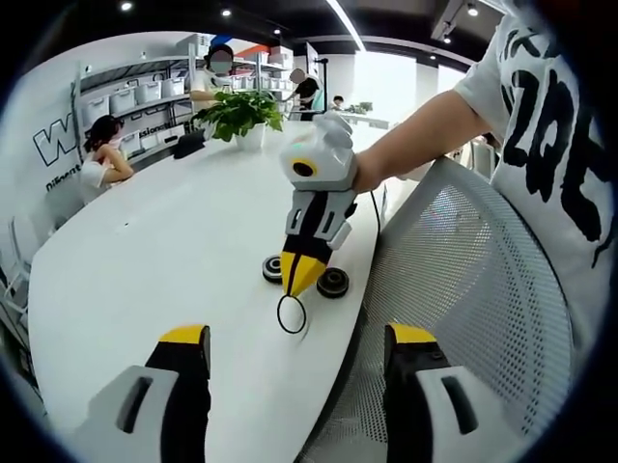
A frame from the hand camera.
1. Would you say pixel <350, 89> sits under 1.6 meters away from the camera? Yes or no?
no
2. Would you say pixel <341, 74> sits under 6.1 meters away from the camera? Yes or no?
yes
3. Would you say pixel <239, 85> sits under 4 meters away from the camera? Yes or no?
yes
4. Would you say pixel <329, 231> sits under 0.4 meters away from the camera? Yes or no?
yes
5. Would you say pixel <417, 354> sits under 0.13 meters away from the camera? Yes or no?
yes
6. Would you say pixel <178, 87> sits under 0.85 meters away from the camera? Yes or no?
no
